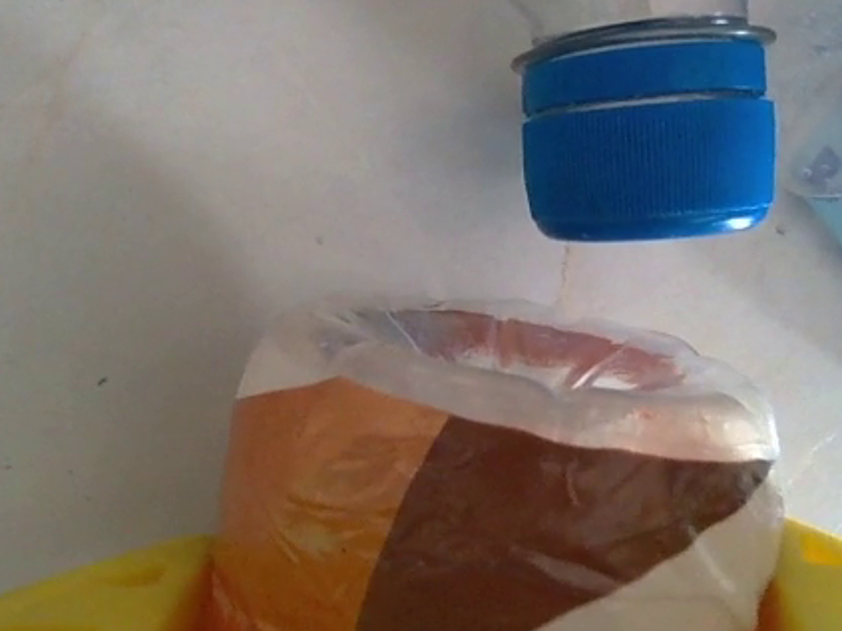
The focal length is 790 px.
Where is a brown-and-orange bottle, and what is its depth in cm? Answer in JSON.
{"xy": [490, 480], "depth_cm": 6.8}
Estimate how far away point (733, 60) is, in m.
0.085
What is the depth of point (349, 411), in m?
0.073
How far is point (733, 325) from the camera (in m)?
0.137
